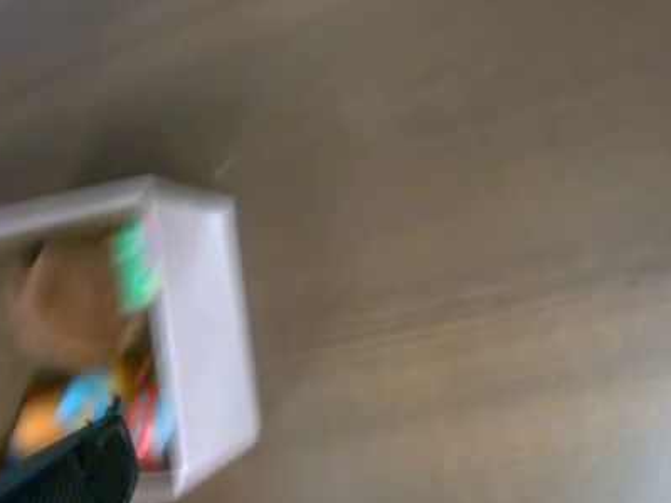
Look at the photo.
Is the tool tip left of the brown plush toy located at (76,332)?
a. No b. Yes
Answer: a. No
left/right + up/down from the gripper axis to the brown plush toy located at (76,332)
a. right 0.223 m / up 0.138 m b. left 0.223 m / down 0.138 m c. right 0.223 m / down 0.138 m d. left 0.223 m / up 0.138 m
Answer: b. left 0.223 m / down 0.138 m
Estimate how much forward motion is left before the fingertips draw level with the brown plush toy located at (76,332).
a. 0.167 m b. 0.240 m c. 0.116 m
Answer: b. 0.240 m
